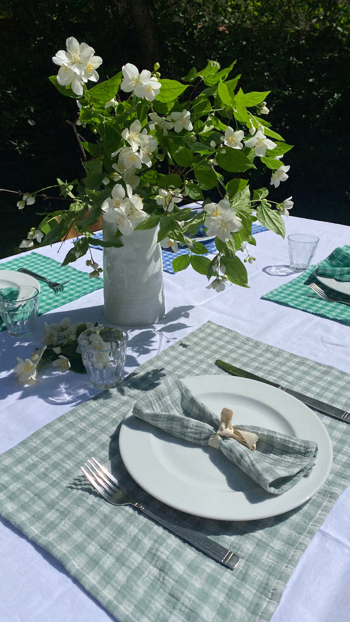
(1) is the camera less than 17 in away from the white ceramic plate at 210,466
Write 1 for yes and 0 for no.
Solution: 0
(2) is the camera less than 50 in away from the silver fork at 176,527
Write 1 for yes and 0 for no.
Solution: 1
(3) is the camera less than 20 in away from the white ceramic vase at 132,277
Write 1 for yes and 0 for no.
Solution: 0
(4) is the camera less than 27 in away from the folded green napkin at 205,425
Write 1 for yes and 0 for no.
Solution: 0
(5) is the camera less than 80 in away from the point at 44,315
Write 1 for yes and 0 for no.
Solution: 1
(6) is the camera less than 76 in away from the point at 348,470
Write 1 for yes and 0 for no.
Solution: 1
